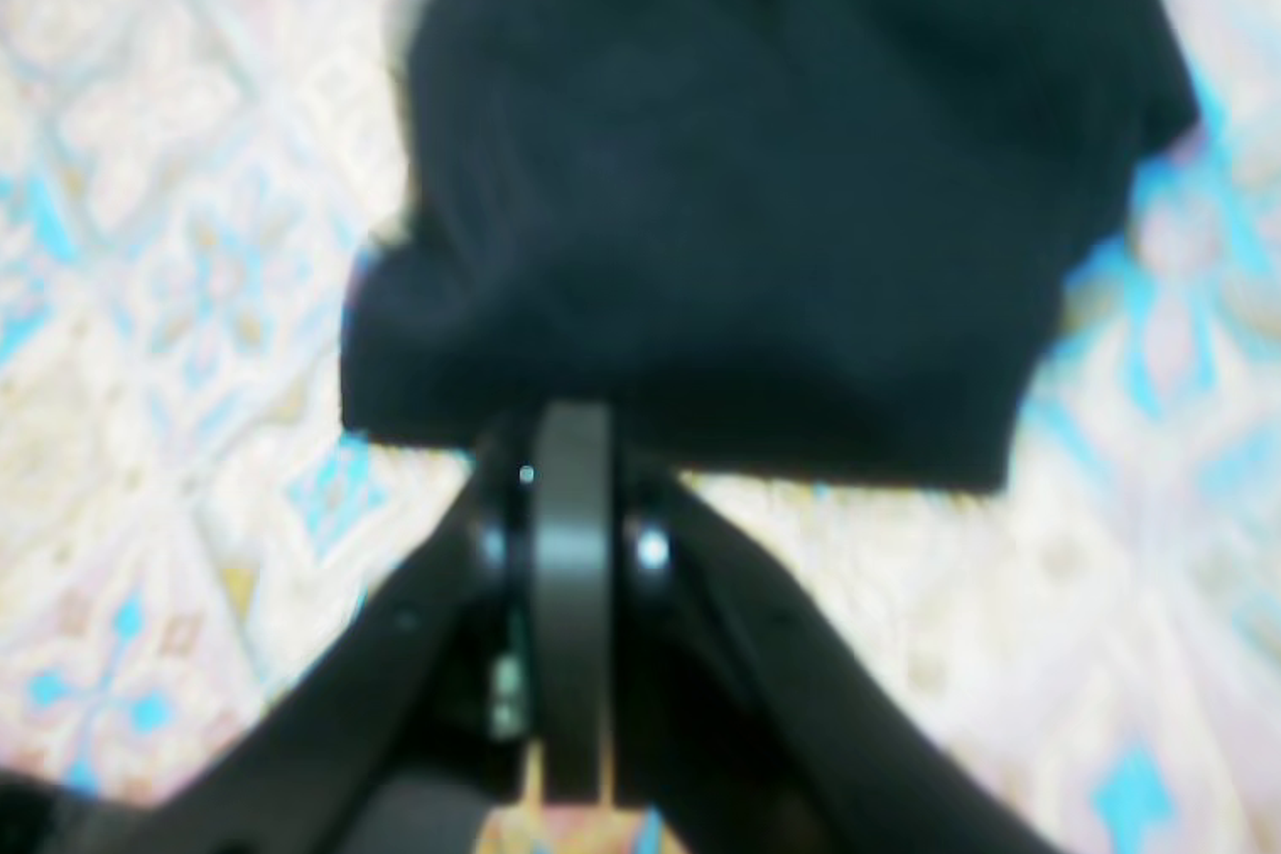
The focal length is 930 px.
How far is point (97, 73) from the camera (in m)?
0.35
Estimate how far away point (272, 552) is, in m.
0.26
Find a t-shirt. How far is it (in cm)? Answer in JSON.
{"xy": [755, 174], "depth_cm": 23.1}
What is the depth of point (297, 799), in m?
0.06
